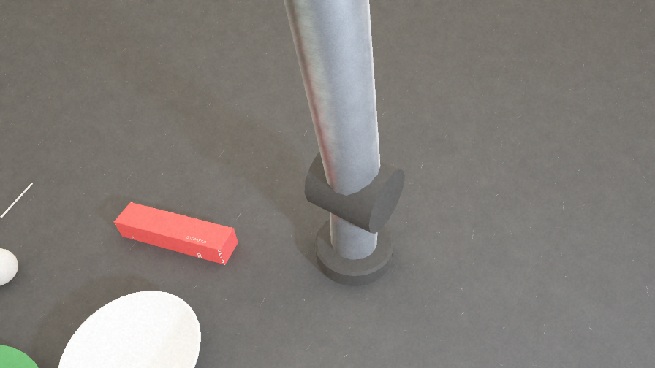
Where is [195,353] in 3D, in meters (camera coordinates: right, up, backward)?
(-0.164, -0.211, -0.543)

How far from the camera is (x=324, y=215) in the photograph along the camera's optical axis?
0.736m

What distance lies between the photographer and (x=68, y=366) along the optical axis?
0.533m

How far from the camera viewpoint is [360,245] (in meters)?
0.607

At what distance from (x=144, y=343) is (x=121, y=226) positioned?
0.200m

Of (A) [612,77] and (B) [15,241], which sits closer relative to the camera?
(B) [15,241]

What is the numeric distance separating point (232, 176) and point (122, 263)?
23.7 cm

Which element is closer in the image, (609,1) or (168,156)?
(168,156)

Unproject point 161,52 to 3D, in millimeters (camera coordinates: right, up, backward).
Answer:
(-435, 343, -1145)

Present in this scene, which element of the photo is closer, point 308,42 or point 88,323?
point 308,42

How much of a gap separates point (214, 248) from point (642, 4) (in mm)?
1369

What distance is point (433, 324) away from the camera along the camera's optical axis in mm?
593

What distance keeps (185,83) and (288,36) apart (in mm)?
317

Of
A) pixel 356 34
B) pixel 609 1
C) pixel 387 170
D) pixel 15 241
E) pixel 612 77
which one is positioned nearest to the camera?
pixel 356 34

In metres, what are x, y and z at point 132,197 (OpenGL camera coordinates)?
(-0.347, -0.024, -0.780)

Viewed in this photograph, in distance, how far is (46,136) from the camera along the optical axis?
0.911 m

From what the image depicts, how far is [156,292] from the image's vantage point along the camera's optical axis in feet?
1.936

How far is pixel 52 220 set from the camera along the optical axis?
0.747m

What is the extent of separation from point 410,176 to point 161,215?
43.1cm

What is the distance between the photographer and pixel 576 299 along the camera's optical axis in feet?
2.006

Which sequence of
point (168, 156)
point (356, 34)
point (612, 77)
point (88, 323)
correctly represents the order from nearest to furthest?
point (356, 34), point (88, 323), point (168, 156), point (612, 77)

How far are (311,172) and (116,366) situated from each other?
0.354 m

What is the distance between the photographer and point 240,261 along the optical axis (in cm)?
67.5
